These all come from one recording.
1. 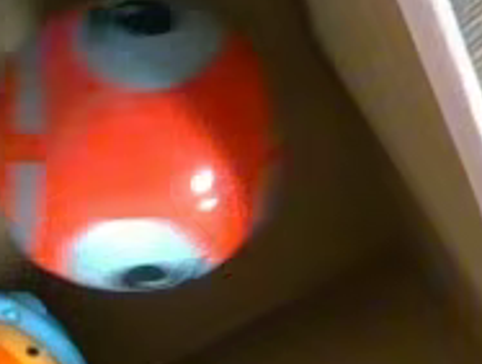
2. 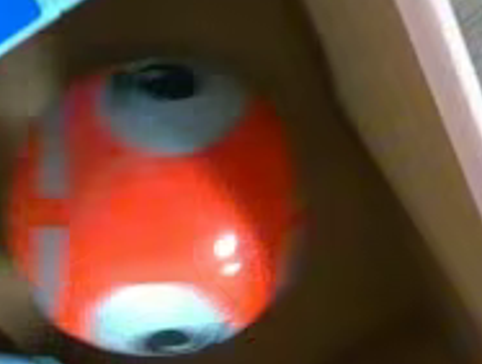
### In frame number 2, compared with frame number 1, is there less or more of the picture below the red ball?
less

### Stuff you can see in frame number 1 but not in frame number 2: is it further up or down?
down

